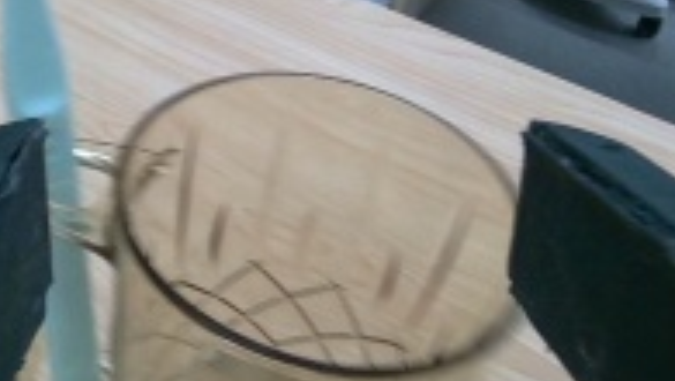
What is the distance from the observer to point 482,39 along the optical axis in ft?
5.43

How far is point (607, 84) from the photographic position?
1621 mm

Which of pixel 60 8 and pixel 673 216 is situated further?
pixel 60 8

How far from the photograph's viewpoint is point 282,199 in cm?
17.0

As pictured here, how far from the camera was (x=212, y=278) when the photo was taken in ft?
0.57

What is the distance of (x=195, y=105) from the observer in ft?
0.48

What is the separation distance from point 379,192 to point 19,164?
9.8 centimetres

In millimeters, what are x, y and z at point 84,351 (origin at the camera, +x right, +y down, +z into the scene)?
(-60, 38, 173)

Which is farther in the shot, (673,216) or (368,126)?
(368,126)

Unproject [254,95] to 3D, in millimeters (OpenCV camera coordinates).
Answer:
(-17, -20, 154)

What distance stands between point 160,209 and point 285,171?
0.03 meters

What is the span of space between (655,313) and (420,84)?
0.30 m

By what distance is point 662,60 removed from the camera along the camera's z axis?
1.75 metres

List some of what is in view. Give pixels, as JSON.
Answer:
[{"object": "pale green toothbrush", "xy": [32, 53]}, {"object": "amber glass mug", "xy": [299, 313]}]

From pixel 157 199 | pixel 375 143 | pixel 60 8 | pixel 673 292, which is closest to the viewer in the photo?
pixel 673 292

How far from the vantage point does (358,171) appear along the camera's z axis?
0.557 ft

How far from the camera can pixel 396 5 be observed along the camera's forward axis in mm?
1532

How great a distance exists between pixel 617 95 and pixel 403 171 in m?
1.54
